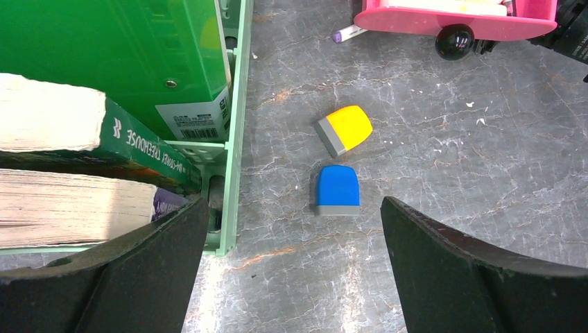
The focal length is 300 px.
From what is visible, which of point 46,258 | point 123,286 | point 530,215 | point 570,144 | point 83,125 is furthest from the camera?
point 570,144

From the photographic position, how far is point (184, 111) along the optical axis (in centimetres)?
23.1

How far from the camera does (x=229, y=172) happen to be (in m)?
0.225

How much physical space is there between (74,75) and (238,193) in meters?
0.168

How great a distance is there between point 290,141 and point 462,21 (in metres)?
0.192

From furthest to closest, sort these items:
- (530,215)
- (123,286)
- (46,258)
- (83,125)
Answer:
(530,215), (46,258), (83,125), (123,286)

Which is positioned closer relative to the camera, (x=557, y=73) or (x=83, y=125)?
(x=83, y=125)

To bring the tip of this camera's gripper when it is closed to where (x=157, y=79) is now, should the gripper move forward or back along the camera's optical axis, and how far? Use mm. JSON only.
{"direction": "forward", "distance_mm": 43}

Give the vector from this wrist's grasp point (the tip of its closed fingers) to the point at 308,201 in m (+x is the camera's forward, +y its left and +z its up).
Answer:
(0.171, -0.013, -0.018)

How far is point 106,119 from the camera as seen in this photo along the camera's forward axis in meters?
0.116

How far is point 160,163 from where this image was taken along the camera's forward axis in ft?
0.590

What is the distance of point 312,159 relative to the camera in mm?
329

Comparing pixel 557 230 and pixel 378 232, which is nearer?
pixel 378 232

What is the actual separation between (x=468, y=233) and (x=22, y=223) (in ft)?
1.232

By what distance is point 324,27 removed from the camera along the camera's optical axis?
361mm

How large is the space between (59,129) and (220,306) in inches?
9.29

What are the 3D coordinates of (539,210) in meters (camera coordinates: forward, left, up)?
(0.354, -0.287, -0.051)

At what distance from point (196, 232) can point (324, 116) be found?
0.239m

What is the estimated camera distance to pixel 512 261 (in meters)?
0.072

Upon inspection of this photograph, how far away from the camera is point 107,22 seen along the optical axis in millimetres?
148

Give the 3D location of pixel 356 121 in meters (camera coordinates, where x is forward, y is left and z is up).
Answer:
(0.321, -0.061, 0.050)

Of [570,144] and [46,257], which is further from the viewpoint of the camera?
[570,144]

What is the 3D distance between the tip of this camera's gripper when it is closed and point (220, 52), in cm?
11.5

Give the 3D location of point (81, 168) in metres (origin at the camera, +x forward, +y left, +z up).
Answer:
(0.139, 0.101, -0.001)

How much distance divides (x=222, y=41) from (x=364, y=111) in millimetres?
194

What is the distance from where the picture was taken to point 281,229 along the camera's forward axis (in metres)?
0.311

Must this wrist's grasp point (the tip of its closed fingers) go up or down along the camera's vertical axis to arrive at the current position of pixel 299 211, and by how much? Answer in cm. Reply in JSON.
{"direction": "down", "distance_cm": 2.8}
